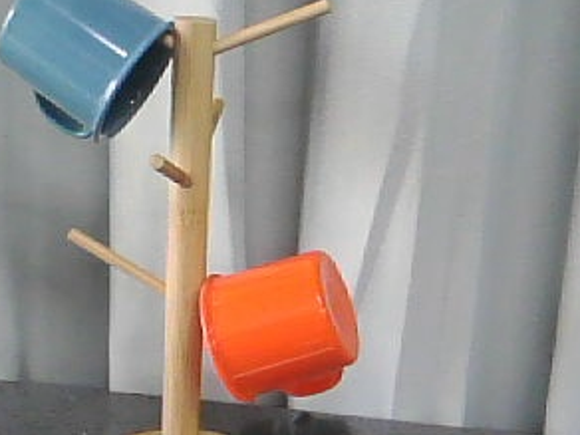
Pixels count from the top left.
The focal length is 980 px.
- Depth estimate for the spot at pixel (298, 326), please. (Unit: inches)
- About 20.3 inches.
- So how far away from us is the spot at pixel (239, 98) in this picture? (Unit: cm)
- About 64.0 centimeters.
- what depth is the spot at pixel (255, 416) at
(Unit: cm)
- About 69.3 centimeters.
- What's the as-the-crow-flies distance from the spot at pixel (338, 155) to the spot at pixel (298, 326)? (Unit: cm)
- About 15.9 centimeters.
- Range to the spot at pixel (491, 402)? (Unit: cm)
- About 70.3 centimeters.
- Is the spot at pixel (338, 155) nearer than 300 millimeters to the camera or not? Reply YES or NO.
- NO.
